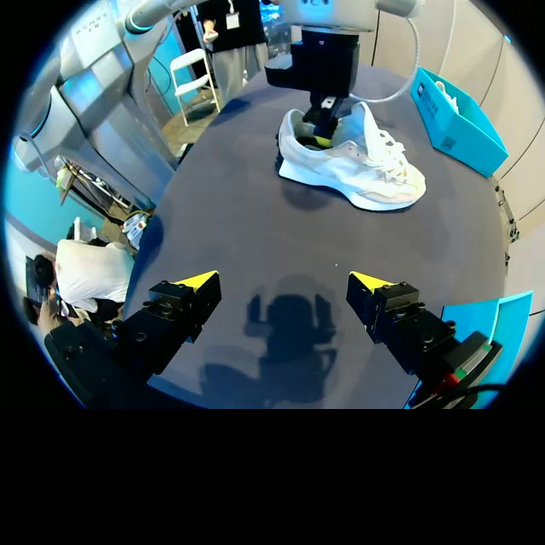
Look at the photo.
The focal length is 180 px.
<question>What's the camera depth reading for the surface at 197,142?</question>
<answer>0.416 m</answer>
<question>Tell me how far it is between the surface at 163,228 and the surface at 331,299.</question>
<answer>0.353 m</answer>
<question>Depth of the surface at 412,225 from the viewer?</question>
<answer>0.277 m</answer>
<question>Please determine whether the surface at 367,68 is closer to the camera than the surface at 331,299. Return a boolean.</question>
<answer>false</answer>
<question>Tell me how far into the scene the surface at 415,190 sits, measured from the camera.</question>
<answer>0.267 m</answer>
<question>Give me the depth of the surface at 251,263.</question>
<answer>0.278 m</answer>
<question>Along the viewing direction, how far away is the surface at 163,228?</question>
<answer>0.317 m</answer>
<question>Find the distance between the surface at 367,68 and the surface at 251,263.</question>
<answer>0.933 m</answer>
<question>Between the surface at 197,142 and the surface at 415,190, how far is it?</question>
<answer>0.519 m</answer>
